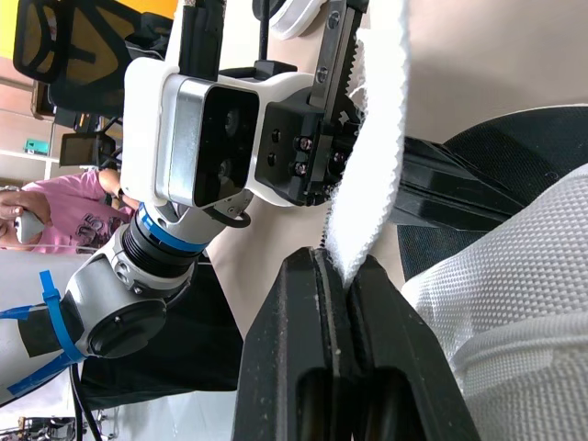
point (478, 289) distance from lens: 10 cm.
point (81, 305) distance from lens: 26 cm.
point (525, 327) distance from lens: 8 cm.
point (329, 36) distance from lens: 14 cm.
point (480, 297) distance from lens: 10 cm.
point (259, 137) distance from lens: 15 cm.
